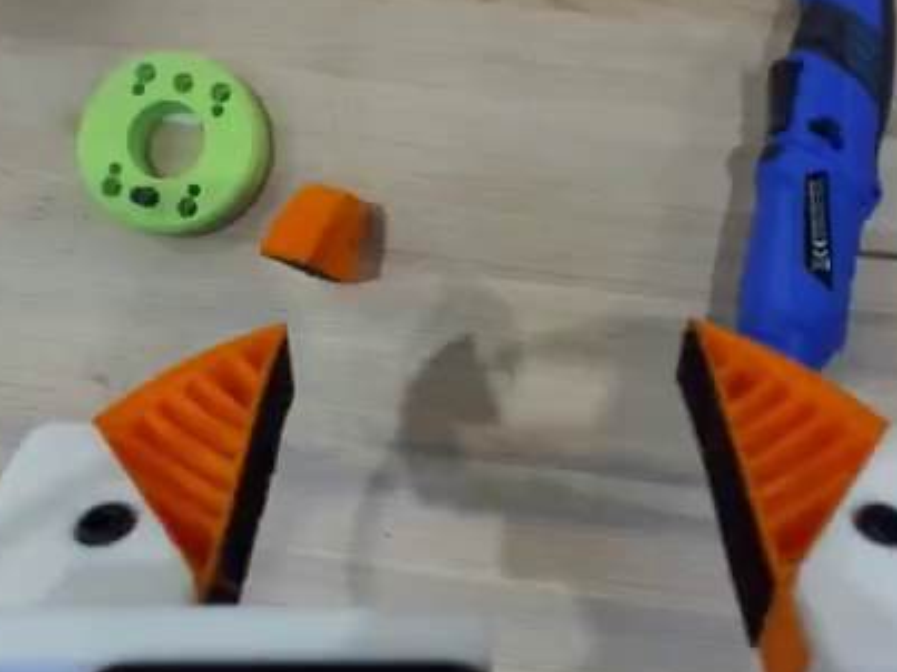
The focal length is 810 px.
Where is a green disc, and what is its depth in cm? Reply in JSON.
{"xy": [165, 85], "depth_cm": 39.0}
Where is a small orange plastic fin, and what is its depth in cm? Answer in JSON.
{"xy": [314, 239], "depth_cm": 32.4}
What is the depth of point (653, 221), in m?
0.397
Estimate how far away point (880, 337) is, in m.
0.388
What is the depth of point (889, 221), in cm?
39.1
